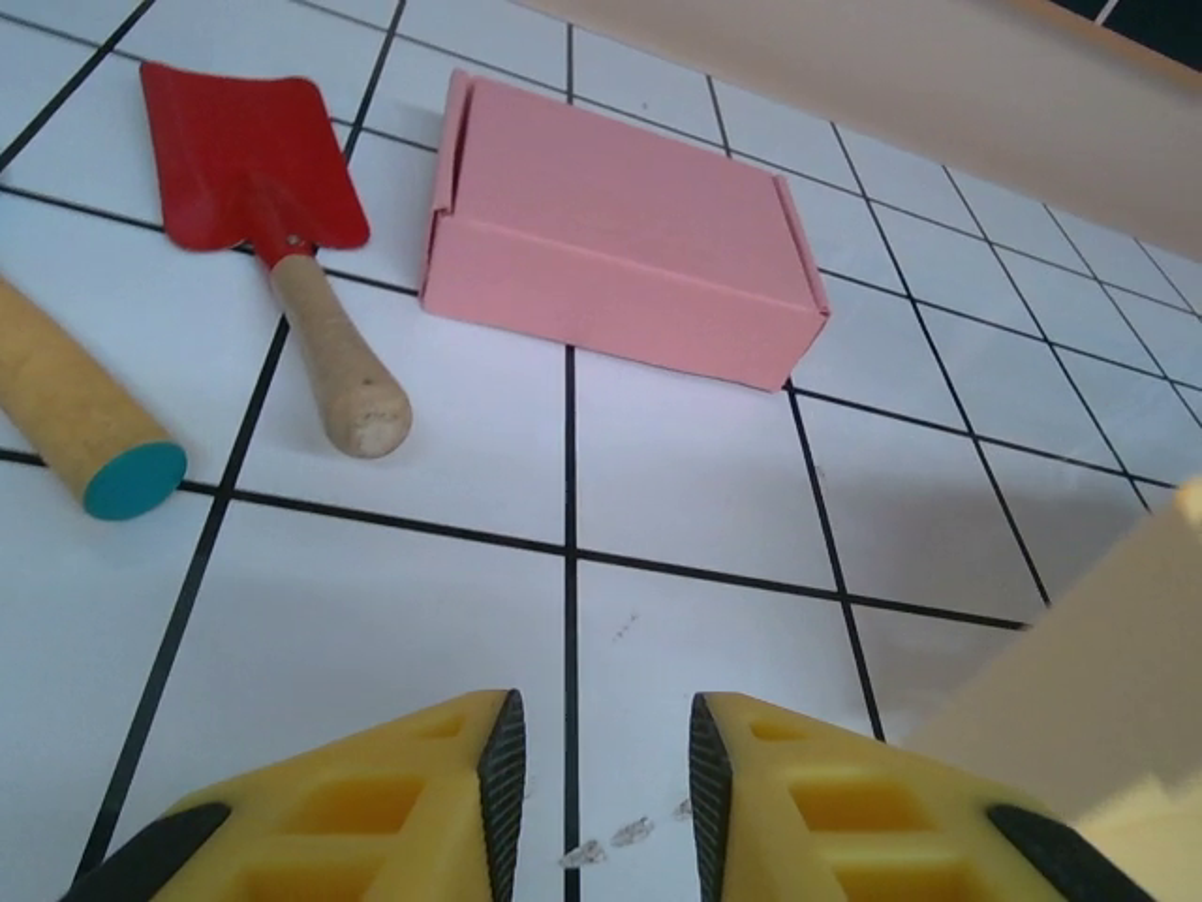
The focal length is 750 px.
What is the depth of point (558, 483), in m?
0.244
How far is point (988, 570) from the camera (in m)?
0.292
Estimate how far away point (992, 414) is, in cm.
36.6
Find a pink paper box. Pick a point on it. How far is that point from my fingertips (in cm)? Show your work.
Where the fingertips would meet: pixel (608, 725), depth ≈ 9.4 cm
Pink paper box: pixel (586, 230), depth ≈ 26.5 cm
Ahead = object depth − fingertip depth = 26.5 − 9.4 = 17.1 cm
Right of the fingertips ≈ -0.5 cm
Down from the fingertips ≈ -11.4 cm
Straight-line distance = √(ahead² + right² + down²) = √(17.1² + (-0.5)² + (-11.4)²) = 20.6 cm
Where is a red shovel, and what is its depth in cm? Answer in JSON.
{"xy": [252, 170], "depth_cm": 26.7}
